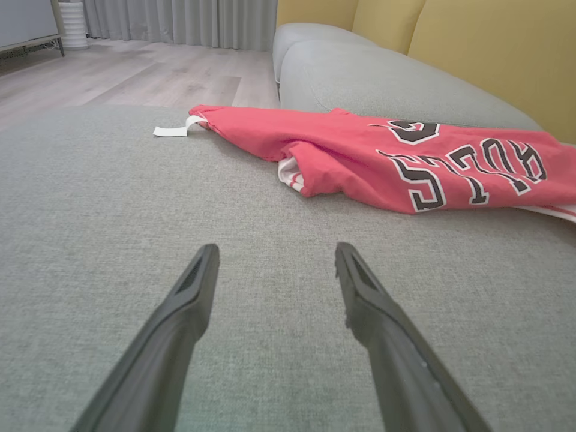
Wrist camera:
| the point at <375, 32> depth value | 190.4 cm |
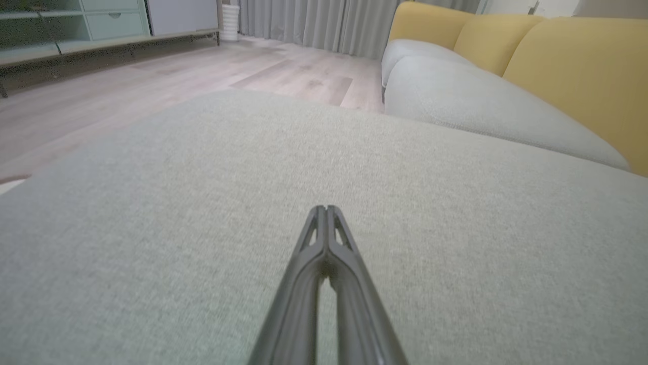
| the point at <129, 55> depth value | 180.7 cm |
